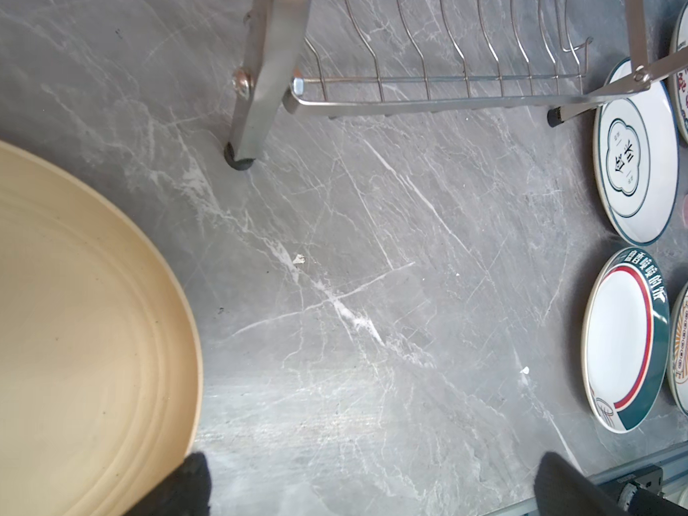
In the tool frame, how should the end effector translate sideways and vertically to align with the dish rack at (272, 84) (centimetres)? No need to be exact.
left 3 centimetres / up 9 centimetres
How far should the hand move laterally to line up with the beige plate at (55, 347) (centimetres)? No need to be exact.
left 15 centimetres
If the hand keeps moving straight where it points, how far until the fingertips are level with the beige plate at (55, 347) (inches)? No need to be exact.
3 inches
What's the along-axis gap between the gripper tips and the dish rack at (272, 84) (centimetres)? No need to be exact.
7 centimetres
